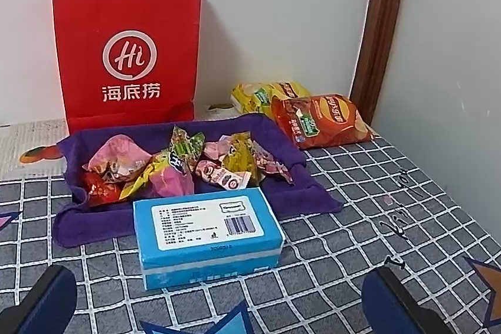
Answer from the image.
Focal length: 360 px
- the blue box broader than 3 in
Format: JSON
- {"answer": true}
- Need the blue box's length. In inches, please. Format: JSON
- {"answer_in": 6.1}
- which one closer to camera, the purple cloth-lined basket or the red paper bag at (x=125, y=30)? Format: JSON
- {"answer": "purple cloth-lined basket"}
